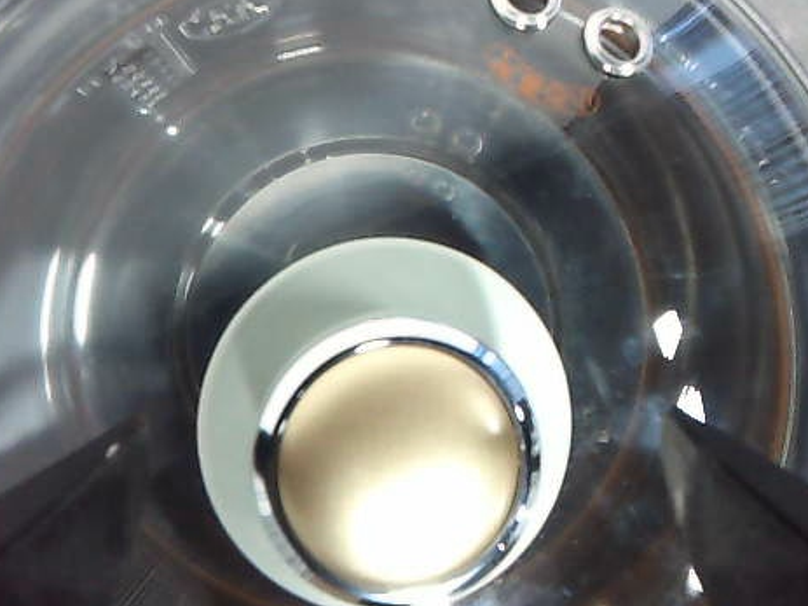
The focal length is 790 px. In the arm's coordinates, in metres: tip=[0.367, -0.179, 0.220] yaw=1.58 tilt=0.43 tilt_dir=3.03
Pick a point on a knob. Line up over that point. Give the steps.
Knob: at (398, 463)
Going straight down, the gripper lands at: (415, 435)
Offset right in the image ≈ -0.002 m
Offset up in the image ≈ -0.005 m
Image right, in the arm's axes = (cos(yaw), sin(yaw)) = (cos(1.58), sin(1.58)) = (-0.009, 1.000)
Image up, in the arm's axes = (-sin(yaw), cos(yaw)) = (-1.000, -0.009)
Move = offset right × image right + offset up × image up = -0.002 × (-0.009, 1.000) + (-0.005) × (-1.000, -0.009) = (0.005, -0.002) m
Target = tip + move = (0.367, -0.179) + (0.005, -0.002) = (0.372, -0.181) m
Length of the move = √(0.005² + (-0.002)²) = 0.005 m
Lined up to begin with (within 0.02 m)? 0.005 < 0.02, so yes
